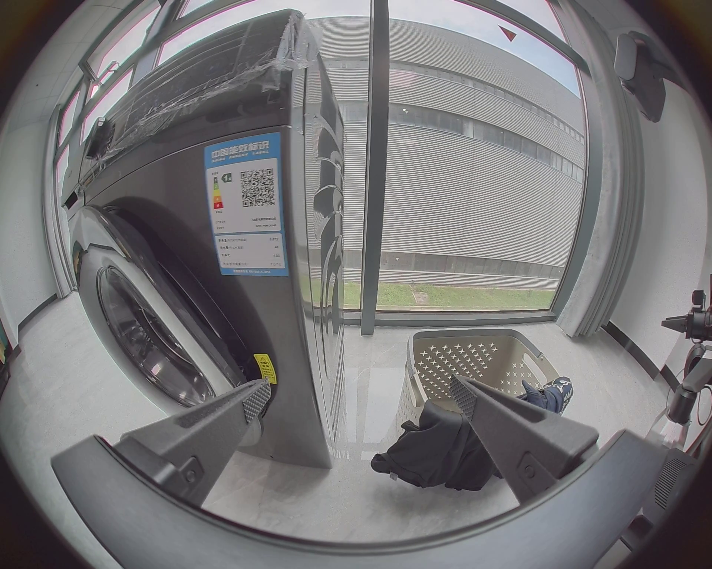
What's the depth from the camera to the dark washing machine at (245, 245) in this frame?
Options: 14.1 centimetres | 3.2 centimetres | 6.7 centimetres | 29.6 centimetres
14.1 centimetres

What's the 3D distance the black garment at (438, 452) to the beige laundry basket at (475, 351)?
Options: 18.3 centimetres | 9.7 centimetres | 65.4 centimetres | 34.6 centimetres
34.6 centimetres

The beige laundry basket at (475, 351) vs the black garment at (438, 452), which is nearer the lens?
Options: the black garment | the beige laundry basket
the black garment

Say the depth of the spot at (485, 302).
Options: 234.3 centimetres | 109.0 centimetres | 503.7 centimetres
109.0 centimetres

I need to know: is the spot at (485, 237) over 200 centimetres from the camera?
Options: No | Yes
No

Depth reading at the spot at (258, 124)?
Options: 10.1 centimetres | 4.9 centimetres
10.1 centimetres

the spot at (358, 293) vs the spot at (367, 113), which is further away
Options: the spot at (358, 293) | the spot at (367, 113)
the spot at (358, 293)

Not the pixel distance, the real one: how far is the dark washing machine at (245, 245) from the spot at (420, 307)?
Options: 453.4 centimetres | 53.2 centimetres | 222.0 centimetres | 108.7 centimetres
108.7 centimetres

